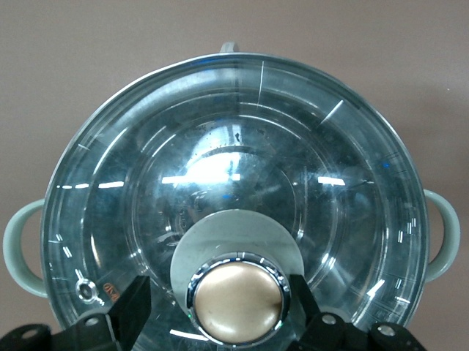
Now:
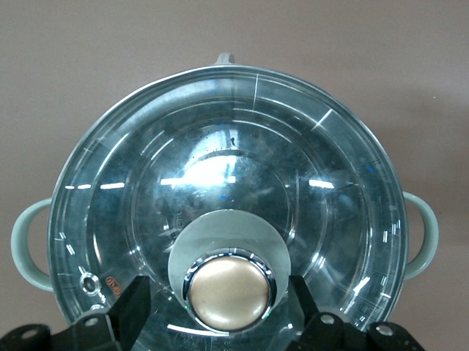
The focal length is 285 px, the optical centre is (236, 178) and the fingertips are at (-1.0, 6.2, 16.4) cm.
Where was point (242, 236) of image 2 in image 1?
[250, 239]
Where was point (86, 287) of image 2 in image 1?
[82, 293]
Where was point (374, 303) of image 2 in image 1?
[389, 308]
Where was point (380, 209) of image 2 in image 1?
[397, 208]
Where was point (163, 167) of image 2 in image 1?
[164, 164]
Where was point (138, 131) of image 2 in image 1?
[137, 127]
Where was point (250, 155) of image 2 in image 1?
[256, 151]
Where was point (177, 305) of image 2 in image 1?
[181, 313]
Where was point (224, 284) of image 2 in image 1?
[232, 292]
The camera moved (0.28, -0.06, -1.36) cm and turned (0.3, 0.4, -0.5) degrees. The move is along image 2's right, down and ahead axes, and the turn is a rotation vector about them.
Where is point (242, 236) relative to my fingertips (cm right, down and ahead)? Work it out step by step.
In image 1: (250, 239)
Lens distortion: small
With the camera's turn undone = (250, 239) rotated by (-0.3, -0.4, 0.5) degrees = (247, 241)
Shift in x = 247 − 242 = 5 px, too small to triangulate
Estimated depth ≈ 15.4 cm
Right of the camera = (x − centre x) × depth ÷ focal length = (242 − 236) × 15.4 ÷ 285 = 0.3 cm
Down from the camera = (y − centre y) × depth ÷ focal length = (236 − 178) × 15.4 ÷ 285 = 3.1 cm
Offset = (right, down, depth) − fingertips = (0.3, 3.1, 15.4) − (-1.0, 6.2, 16.4) = (1.3, -3.1, -1.0) cm
Between the fingers? no
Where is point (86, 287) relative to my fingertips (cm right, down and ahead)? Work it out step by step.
In image 1: (82, 293)
Lens distortion: small
With the camera's turn undone = (82, 293) rotated by (-0.3, -0.4, 0.5) degrees = (78, 294)
Shift in x = 78 − 86 = -8 px, too small to triangulate
Estimated depth ≈ 17.6 cm
Right of the camera ≈ -9.4 cm
Down from the camera ≈ 6.8 cm
Offset = (right, down, depth) − fingertips = (-9.4, 6.8, 17.6) − (-1.0, 6.2, 16.4) = (-8.4, 0.6, 1.2) cm
Between the fingers? no
